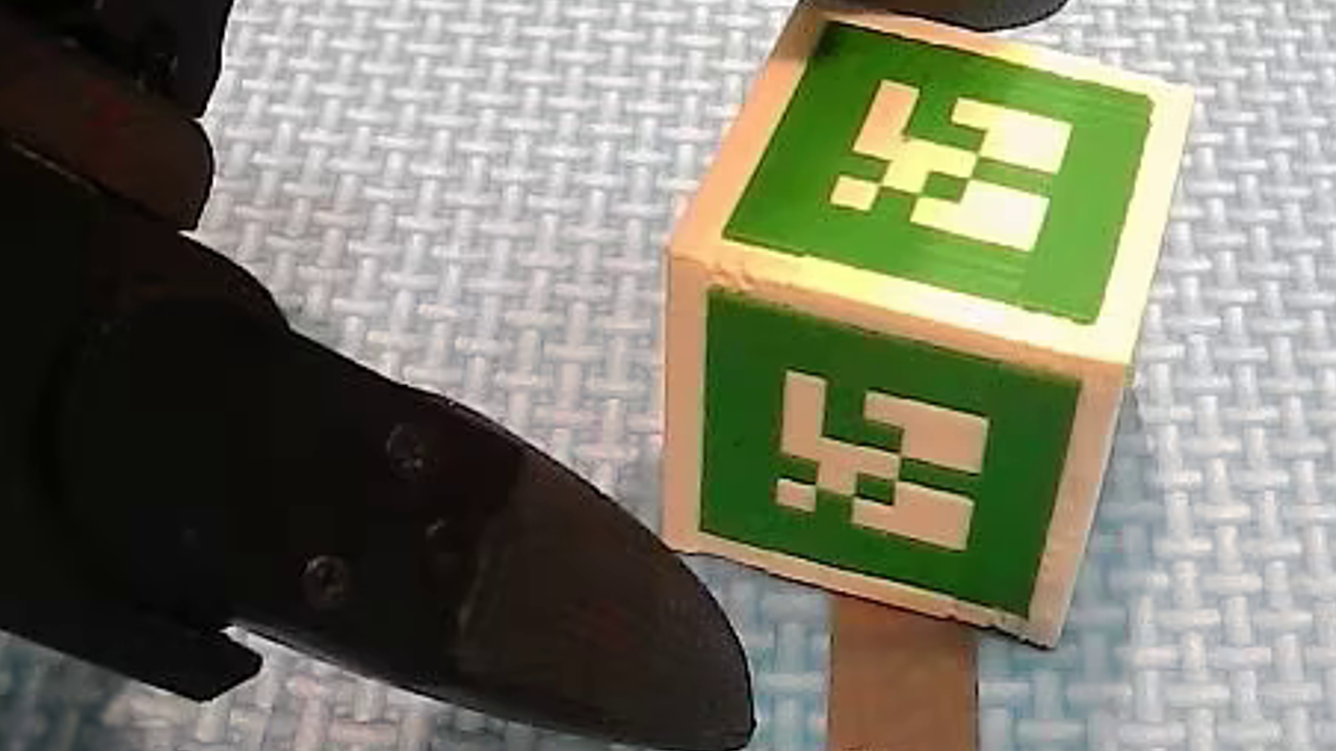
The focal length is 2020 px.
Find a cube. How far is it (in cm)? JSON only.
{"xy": [917, 243], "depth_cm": 13.8}
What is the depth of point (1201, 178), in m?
0.20
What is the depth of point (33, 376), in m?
0.09
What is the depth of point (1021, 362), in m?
0.13
